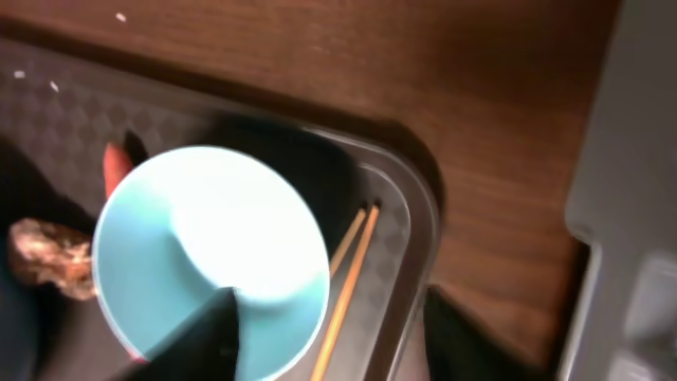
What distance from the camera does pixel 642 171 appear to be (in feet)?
0.56

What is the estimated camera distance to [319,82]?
0.642 feet

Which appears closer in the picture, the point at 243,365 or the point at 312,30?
the point at 243,365

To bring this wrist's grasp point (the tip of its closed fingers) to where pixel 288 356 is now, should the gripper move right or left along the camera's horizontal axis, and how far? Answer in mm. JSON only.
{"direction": "left", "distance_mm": 21}

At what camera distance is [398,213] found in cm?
19.2

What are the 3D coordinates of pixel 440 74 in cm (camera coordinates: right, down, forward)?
(5.7, -6.2, 18.6)

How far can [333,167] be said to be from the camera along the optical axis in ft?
0.65

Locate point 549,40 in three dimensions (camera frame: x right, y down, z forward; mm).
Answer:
(112, -77, 177)

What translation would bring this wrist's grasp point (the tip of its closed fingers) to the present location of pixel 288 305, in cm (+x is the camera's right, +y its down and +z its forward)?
(-2.4, 2.6, 8.4)

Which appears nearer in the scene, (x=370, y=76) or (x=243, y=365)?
(x=243, y=365)

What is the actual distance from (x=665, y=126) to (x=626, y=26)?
0.174 ft

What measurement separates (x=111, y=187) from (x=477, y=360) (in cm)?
21.6

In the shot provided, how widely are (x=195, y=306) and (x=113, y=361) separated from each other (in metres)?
0.10

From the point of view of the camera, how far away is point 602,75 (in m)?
0.17

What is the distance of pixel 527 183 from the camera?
18.6cm

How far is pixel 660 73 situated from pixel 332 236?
0.18 m

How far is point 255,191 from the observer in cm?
18.0

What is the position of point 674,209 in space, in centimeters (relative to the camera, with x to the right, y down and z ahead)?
(16.6, 1.0, 16.7)

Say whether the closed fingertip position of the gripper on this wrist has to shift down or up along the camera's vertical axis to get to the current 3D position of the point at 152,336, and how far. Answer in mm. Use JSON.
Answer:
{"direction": "down", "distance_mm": 38}

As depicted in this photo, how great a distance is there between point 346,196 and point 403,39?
9.2cm

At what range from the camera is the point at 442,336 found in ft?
0.25

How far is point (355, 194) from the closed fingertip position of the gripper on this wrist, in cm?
10.6

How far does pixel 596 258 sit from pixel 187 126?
0.24 meters

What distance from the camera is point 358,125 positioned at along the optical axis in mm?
195
